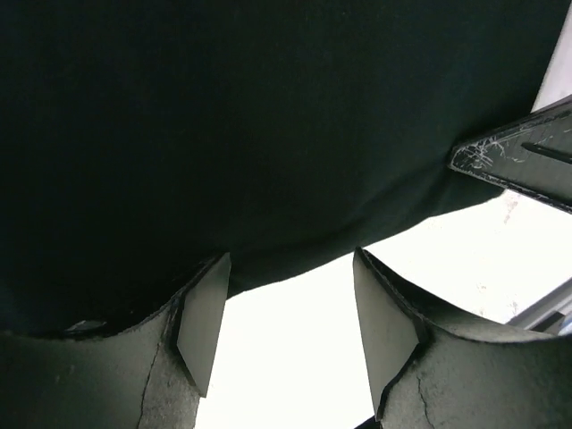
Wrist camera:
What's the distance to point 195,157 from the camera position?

Roughly 5.1 inches

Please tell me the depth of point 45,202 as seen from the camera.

Roughly 4.4 inches

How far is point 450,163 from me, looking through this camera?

Roughly 7.9 inches

